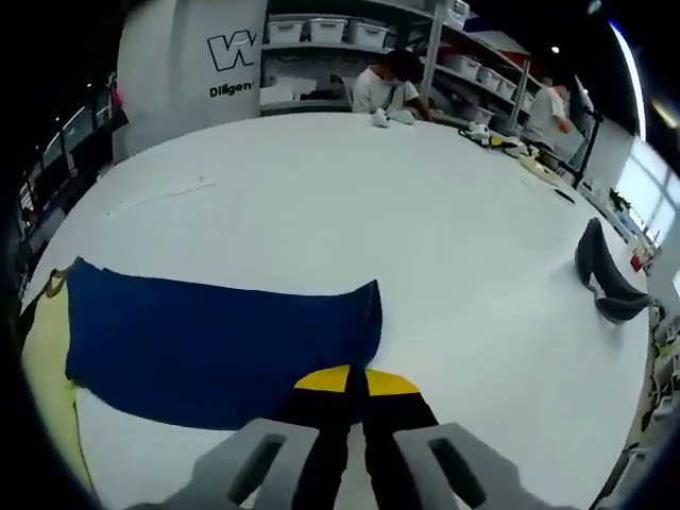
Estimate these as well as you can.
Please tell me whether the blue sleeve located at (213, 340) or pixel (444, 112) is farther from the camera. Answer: pixel (444, 112)
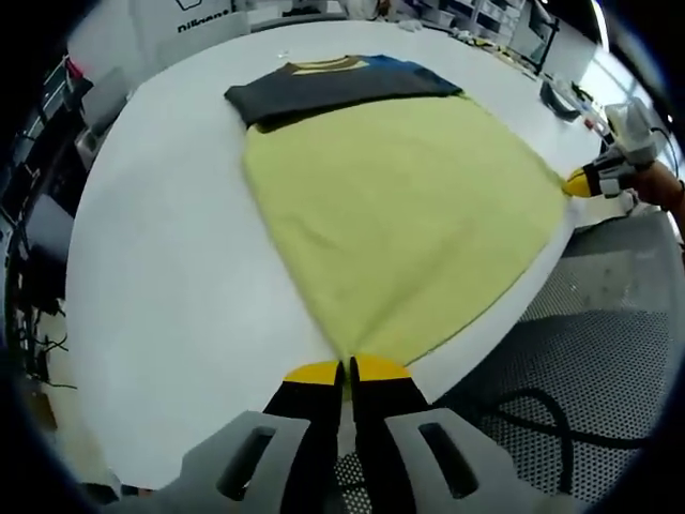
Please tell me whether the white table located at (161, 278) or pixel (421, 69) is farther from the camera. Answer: pixel (421, 69)
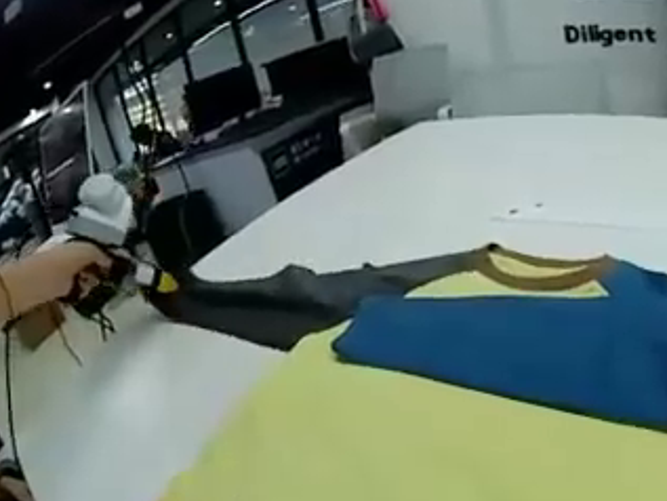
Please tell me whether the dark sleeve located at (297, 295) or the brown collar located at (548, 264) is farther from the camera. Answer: dark sleeve
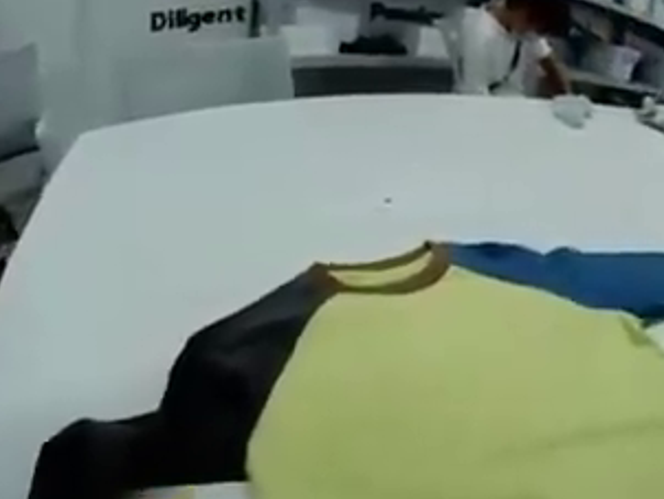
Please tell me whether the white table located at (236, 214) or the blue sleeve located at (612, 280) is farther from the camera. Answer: white table
